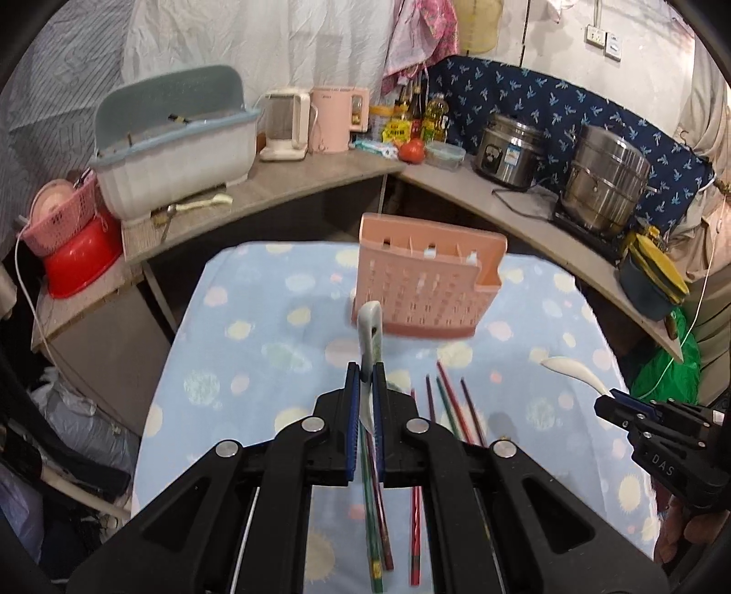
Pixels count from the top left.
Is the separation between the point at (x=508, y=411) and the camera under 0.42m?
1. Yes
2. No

1

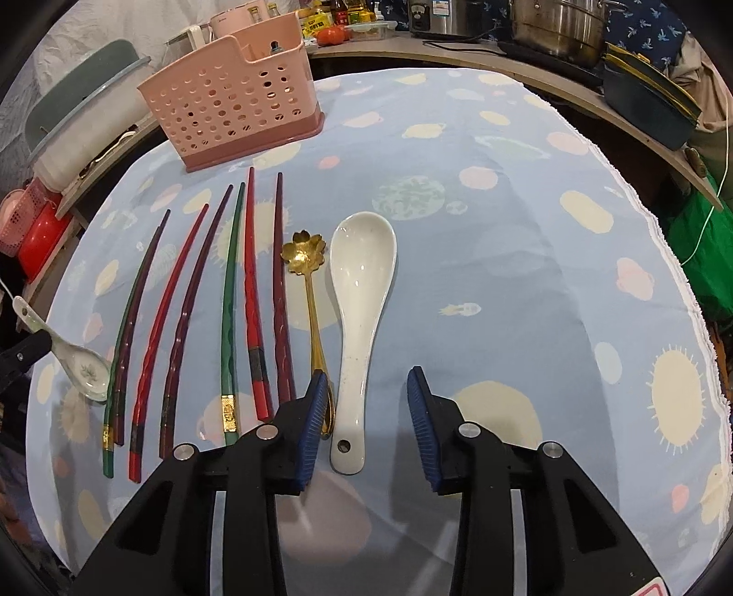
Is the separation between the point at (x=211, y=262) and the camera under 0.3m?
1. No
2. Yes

2

